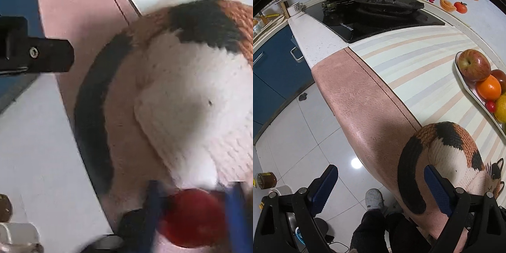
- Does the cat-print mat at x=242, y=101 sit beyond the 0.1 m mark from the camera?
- Yes.
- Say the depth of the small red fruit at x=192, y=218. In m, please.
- Depth: 0.11 m.
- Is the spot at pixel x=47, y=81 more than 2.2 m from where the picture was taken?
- No.
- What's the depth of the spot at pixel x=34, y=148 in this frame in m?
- Maybe 1.35 m.
